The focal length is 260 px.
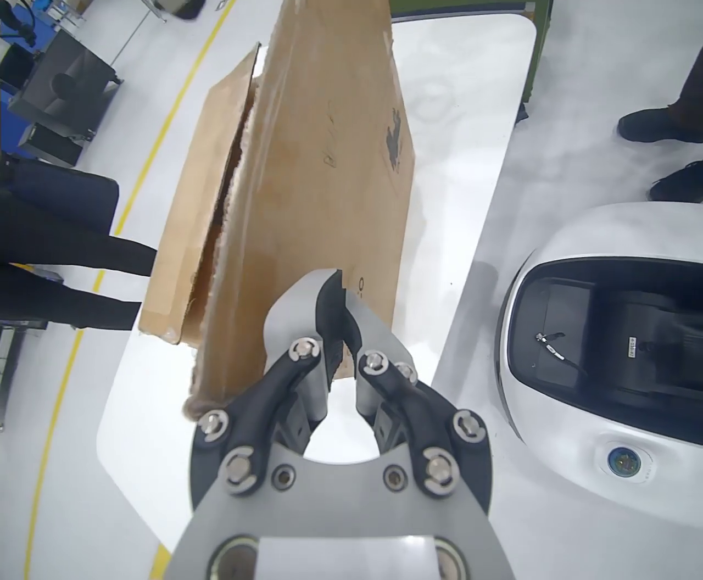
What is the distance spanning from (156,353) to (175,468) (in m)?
0.210

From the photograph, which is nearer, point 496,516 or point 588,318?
point 588,318

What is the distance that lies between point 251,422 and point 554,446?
24.29 inches

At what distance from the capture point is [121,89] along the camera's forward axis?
240.5 cm

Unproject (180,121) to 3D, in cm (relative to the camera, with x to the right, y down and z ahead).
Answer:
(-115.0, -121.9, 179.3)

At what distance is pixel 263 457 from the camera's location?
0.203ft

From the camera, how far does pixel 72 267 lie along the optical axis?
197.4cm

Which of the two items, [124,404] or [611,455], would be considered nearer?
[611,455]

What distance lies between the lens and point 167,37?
228.6 cm

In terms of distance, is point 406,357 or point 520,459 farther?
point 520,459

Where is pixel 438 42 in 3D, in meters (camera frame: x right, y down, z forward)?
(0.157, -0.402, 0.397)

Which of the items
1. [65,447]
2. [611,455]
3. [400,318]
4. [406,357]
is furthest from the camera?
[65,447]

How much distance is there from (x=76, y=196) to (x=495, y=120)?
132.1 cm

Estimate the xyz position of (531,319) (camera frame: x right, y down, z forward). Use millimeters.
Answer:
(433, 64, 583)

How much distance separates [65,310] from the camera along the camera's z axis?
2.885ft

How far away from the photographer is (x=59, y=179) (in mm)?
859

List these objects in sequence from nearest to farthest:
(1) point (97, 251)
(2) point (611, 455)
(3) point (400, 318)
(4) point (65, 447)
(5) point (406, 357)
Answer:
(5) point (406, 357) < (3) point (400, 318) < (2) point (611, 455) < (1) point (97, 251) < (4) point (65, 447)

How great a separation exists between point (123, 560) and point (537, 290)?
2.191 meters

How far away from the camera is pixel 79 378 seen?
161.1cm

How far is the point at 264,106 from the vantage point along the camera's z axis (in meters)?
0.104

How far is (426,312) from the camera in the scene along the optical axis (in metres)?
0.325

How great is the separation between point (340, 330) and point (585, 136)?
1186mm

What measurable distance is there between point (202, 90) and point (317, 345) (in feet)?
7.969
